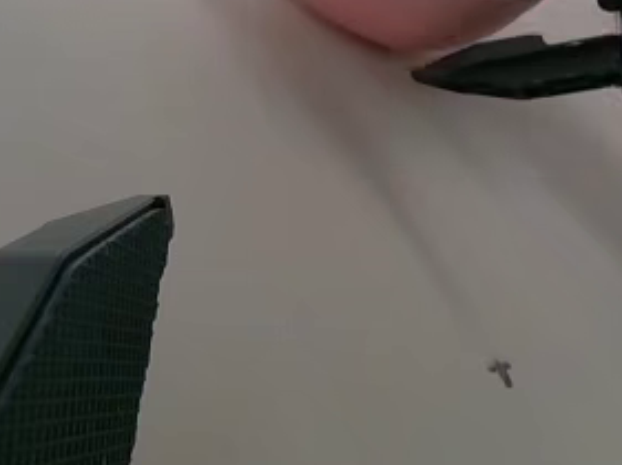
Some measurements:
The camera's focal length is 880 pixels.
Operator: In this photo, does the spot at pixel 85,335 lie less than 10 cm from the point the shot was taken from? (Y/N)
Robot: Y
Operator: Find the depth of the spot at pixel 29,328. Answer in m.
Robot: 0.072 m.
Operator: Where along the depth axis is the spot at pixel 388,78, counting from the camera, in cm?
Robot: The depth is 33.5 cm.
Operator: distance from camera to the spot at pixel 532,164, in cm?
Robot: The camera is 32.4 cm from the spot at pixel 532,164.
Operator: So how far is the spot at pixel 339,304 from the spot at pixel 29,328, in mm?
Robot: The distance is about 163 mm.
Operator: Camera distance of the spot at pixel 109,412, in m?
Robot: The camera is 0.087 m from the spot at pixel 109,412.
